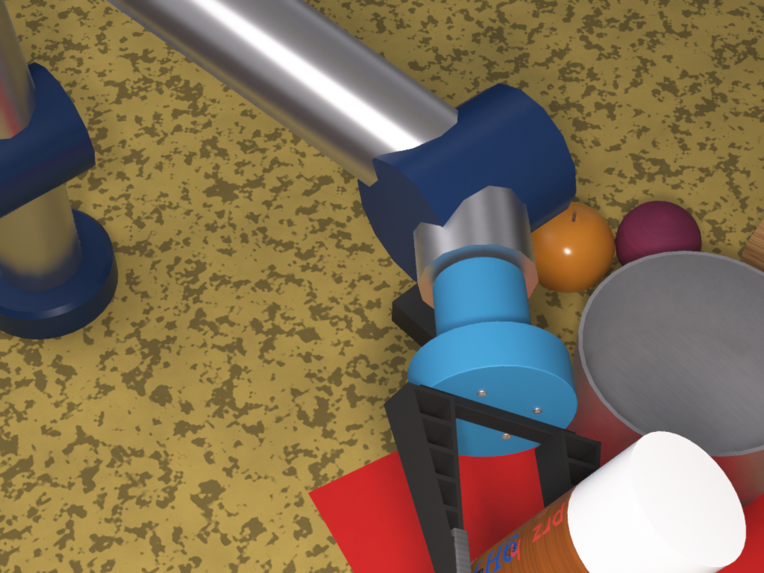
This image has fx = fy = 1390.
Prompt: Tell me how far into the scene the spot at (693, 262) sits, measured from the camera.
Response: 39.9 inches

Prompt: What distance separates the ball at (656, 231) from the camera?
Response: 41.7 inches

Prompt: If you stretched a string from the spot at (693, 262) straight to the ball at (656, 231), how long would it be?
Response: 2.2 inches

